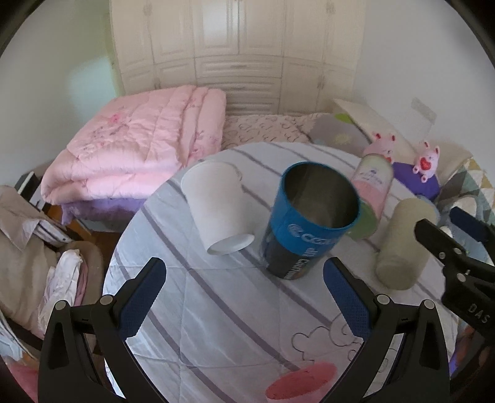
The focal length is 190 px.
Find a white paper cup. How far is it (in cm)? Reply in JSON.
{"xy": [217, 205], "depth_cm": 18.3}
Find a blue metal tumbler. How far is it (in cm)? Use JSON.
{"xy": [309, 223], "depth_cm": 11.2}
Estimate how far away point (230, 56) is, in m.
1.302
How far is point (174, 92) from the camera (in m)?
1.048
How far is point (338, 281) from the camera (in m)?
0.085
